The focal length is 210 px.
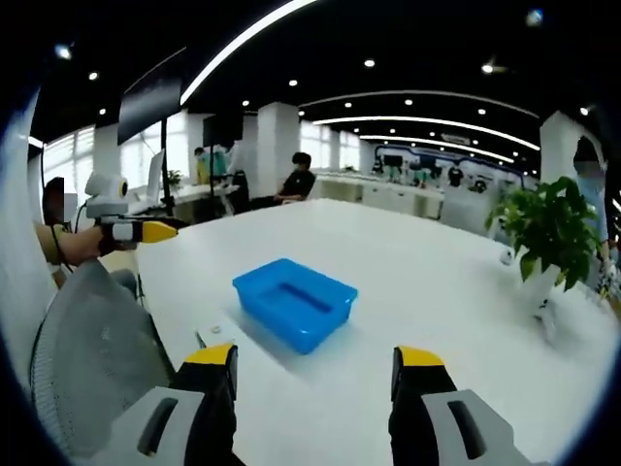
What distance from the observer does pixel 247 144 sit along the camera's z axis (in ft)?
13.548

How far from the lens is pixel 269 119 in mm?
3499

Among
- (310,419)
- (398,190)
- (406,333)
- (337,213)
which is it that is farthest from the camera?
(398,190)

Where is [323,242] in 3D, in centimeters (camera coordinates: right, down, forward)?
(3.1, -2.0, 62.3)

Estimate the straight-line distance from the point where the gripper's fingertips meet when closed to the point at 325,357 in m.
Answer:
0.144

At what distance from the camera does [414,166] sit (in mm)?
4670

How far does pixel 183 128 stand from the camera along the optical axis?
3.041 meters

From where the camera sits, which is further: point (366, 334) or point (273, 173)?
point (273, 173)

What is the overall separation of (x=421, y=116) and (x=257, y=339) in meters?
5.142

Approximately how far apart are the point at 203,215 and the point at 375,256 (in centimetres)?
263.7

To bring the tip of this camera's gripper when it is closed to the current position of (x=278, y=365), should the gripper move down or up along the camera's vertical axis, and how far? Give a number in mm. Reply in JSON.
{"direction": "down", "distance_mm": 86}

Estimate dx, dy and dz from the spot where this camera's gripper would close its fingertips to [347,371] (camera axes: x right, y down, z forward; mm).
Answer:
(39, 92, 97)

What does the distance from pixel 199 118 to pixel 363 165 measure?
14.716ft

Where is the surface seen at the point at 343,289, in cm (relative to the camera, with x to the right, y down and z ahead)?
(4.6, 6.3, 31.0)

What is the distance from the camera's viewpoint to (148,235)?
0.202m

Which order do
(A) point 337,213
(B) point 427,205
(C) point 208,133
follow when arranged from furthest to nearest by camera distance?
(B) point 427,205
(C) point 208,133
(A) point 337,213

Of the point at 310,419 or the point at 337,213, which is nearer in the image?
the point at 310,419

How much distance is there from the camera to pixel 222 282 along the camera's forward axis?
1.294 feet

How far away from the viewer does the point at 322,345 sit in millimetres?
264

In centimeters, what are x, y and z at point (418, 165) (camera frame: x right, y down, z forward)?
(279.7, -221.2, 460.1)

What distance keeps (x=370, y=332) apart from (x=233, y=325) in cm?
21.1

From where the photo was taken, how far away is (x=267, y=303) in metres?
0.337

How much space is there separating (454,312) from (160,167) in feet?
3.630

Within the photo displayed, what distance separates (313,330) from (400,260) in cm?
38.3

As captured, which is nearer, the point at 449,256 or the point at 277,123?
the point at 449,256

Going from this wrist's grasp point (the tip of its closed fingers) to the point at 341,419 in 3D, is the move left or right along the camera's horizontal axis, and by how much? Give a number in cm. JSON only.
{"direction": "right", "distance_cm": 2.5}

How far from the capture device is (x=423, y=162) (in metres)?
4.487
